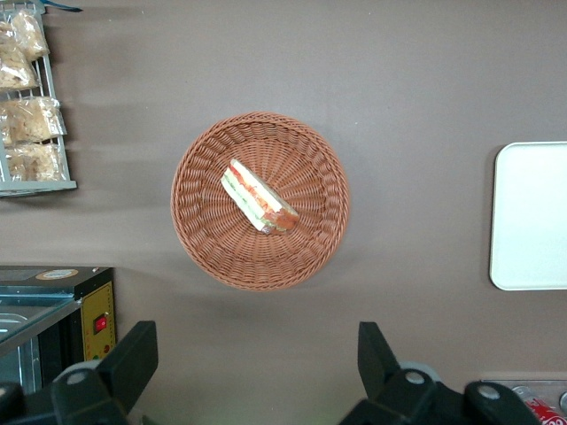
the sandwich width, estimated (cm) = 5
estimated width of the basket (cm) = 29
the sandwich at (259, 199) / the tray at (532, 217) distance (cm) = 49
